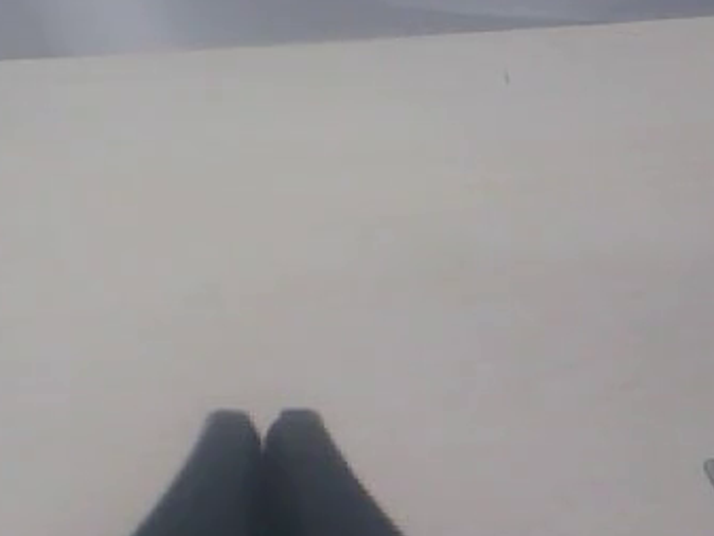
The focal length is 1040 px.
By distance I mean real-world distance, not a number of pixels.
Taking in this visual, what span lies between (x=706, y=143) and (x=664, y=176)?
47mm

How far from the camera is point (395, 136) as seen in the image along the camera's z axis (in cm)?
56.2

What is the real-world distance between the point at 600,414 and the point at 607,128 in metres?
0.225

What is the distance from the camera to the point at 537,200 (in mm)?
515

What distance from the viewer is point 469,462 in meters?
0.376

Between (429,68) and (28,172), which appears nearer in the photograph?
(28,172)

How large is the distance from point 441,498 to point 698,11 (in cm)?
64.4

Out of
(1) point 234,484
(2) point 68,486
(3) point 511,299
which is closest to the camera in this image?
(1) point 234,484

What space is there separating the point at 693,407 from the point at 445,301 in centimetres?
10.5

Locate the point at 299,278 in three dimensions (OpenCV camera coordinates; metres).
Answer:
(-0.025, 0.005, 0.458)

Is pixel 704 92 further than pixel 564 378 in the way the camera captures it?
Yes

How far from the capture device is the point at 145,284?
448mm

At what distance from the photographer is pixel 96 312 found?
43.2 centimetres

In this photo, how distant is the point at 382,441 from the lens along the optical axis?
381 millimetres

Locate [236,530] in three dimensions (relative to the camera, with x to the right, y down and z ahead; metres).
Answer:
(-0.010, 0.022, 0.089)

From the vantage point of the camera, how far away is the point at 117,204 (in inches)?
19.63

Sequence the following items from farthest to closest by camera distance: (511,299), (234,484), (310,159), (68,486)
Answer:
(310,159) > (511,299) > (68,486) > (234,484)

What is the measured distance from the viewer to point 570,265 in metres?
0.473

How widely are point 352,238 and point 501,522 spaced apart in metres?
0.168

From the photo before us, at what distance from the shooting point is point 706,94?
2.018ft

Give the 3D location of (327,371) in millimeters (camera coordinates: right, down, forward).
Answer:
(-12, 41, 410)

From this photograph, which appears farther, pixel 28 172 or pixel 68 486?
pixel 28 172

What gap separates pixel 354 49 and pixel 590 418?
0.329 meters
